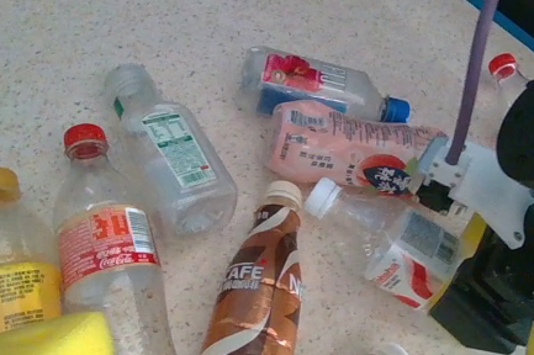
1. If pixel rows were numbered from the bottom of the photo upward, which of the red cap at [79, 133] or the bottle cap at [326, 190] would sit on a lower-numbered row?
The bottle cap.
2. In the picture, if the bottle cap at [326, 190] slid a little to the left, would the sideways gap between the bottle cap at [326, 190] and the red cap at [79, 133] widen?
No.
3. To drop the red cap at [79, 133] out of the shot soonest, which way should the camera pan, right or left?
Right.
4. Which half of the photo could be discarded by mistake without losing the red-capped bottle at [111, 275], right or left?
Right.
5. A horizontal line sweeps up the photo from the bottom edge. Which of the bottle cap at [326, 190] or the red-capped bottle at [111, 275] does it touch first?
The red-capped bottle.
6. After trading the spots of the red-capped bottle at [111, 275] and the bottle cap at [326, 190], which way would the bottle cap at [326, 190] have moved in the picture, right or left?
Left.
